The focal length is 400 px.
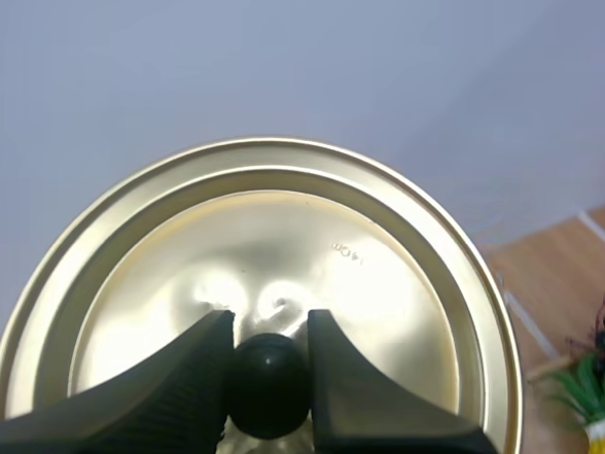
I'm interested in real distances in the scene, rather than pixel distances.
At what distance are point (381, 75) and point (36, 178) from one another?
22.0 centimetres

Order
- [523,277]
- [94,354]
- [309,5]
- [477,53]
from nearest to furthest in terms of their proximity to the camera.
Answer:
[94,354] < [309,5] < [477,53] < [523,277]

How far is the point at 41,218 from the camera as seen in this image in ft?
0.837

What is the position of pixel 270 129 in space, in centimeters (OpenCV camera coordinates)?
(-2.1, -6.4, 26.3)

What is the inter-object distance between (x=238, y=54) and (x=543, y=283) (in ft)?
1.464

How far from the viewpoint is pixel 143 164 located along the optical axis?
25.1 centimetres

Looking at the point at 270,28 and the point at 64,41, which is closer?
the point at 64,41

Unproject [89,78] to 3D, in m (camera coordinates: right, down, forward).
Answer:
(-0.107, -0.075, 0.203)

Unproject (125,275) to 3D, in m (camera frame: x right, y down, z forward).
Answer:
(-0.066, 0.018, 0.150)

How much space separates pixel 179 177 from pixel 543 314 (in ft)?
1.497

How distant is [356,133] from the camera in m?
0.291

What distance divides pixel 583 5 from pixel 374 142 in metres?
0.174

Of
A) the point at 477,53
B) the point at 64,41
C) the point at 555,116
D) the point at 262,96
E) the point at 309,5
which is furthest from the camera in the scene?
the point at 555,116

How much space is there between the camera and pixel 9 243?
0.856 feet

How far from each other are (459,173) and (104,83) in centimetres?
30.1

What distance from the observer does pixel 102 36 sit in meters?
0.191

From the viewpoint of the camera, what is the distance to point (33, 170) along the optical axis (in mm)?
229

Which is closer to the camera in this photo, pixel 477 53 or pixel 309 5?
pixel 309 5

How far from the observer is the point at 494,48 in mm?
276

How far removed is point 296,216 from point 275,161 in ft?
0.075

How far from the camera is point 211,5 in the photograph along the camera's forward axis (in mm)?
197

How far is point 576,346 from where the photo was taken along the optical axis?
42.2cm

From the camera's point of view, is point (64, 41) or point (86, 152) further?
point (86, 152)
